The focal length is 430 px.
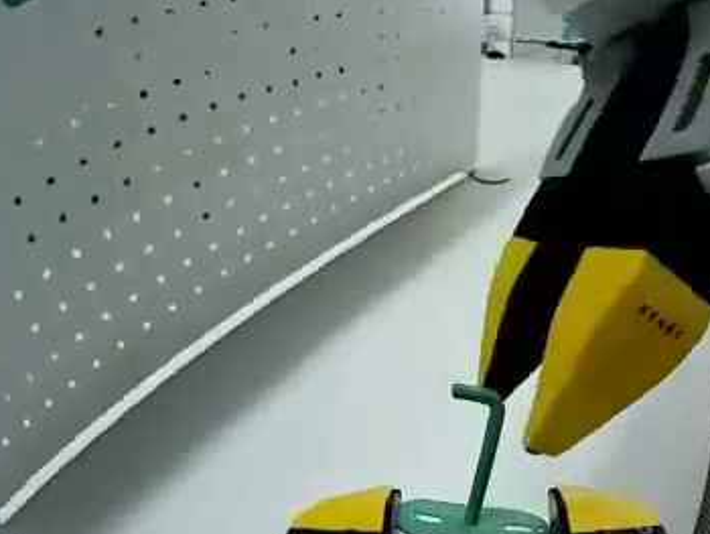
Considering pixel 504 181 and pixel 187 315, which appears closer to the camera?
pixel 187 315

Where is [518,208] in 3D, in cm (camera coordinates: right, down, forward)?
(18.9, -7.1, 47.4)

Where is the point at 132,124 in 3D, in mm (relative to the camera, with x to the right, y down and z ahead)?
(-155, -93, 251)

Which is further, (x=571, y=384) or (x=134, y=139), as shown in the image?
(x=134, y=139)

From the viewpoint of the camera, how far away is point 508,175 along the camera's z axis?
0.560 m

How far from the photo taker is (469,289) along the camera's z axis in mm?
360

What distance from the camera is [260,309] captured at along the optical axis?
0.382 meters

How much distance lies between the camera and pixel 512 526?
0.091 meters

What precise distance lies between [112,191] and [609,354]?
29.4 cm

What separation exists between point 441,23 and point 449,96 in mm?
94

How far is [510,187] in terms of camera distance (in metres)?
0.526

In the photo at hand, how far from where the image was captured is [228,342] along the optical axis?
1.157ft

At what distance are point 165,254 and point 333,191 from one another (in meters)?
0.174

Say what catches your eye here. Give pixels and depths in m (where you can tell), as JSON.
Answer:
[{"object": "green hook", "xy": [477, 488]}, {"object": "pegboard", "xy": [161, 173], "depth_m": 0.280}, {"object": "white desk", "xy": [323, 396], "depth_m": 0.288}]

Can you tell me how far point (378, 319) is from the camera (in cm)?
34.8

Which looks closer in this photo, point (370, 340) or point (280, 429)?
point (280, 429)

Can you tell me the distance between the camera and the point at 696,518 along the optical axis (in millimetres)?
149

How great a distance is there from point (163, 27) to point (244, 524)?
311 millimetres
